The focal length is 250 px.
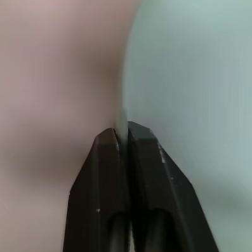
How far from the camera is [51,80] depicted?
0.423 ft

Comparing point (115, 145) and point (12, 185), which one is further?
point (12, 185)

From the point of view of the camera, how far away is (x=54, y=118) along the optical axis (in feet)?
0.407

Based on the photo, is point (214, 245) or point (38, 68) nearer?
point (214, 245)

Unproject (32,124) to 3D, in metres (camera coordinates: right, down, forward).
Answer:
(-0.047, -0.001, 0.121)

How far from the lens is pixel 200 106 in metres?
0.117

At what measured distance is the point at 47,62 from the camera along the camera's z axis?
0.131 metres

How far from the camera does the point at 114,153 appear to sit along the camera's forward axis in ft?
0.238

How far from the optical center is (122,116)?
104mm

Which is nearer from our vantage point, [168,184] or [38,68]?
[168,184]

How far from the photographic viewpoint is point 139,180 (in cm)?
6.8

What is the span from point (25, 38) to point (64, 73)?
3.0 centimetres

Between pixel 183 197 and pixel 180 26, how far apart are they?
0.083 meters

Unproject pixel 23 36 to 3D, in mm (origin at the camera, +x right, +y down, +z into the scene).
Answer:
(-57, -50, 131)

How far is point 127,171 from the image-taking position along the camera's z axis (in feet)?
0.263

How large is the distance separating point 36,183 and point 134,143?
6.0 centimetres

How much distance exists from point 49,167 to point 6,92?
45 mm
